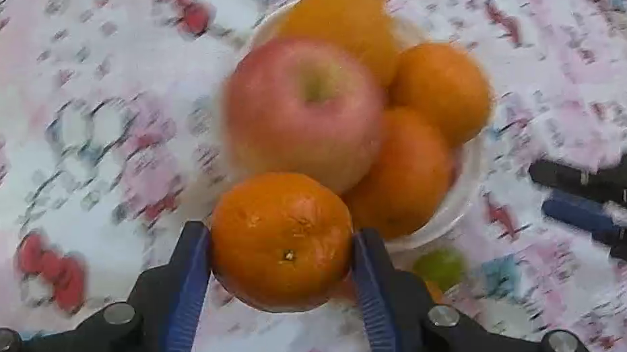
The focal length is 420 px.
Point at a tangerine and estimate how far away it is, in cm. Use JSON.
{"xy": [280, 240], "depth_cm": 10.8}
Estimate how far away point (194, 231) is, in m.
0.11
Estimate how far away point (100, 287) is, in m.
0.20
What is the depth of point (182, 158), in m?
0.25
